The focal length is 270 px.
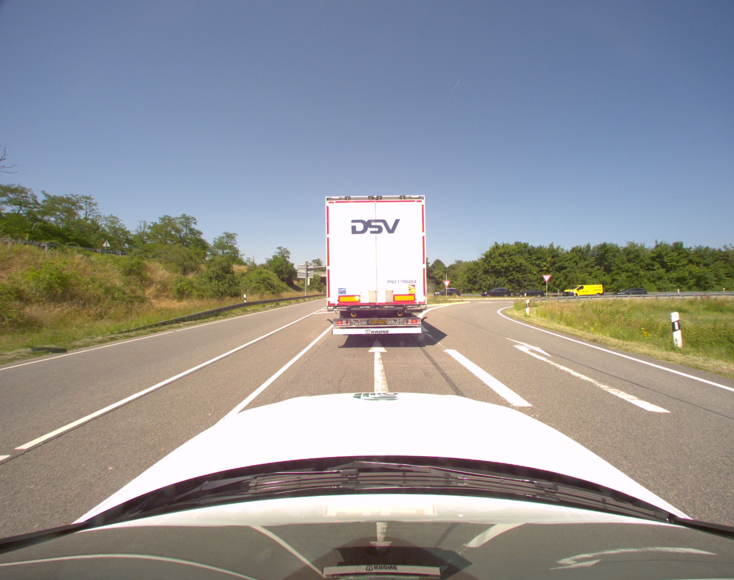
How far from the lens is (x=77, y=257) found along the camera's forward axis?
18397 mm

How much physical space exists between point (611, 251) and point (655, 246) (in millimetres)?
8584

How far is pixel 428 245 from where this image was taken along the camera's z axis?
279 inches

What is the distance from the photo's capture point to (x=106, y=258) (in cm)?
2003

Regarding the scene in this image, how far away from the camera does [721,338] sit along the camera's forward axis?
343 inches

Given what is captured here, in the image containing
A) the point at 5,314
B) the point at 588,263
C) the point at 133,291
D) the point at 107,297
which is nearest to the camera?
the point at 5,314

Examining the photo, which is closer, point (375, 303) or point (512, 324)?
point (375, 303)

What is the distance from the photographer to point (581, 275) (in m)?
49.2

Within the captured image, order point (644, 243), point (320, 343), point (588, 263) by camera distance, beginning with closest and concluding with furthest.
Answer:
point (320, 343) → point (588, 263) → point (644, 243)

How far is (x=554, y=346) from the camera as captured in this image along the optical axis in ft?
23.4

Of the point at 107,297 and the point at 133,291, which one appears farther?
the point at 133,291

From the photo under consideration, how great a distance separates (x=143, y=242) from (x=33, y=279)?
4634 cm

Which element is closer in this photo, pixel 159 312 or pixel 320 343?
pixel 320 343

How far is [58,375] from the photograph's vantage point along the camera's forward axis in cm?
527

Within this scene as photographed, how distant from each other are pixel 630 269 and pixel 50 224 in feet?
265

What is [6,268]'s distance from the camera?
1358 centimetres

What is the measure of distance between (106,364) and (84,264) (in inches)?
686

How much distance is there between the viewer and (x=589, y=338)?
8513 mm

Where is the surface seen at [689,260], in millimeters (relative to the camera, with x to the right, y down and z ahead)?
(61276, -5329, 53078)

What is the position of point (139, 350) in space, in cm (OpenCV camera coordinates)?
(-631, 166, 745)

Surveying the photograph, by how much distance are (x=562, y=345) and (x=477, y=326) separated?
413 cm

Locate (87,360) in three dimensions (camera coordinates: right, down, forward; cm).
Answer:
(-668, 167, 643)

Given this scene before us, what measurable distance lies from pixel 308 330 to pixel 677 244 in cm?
7693
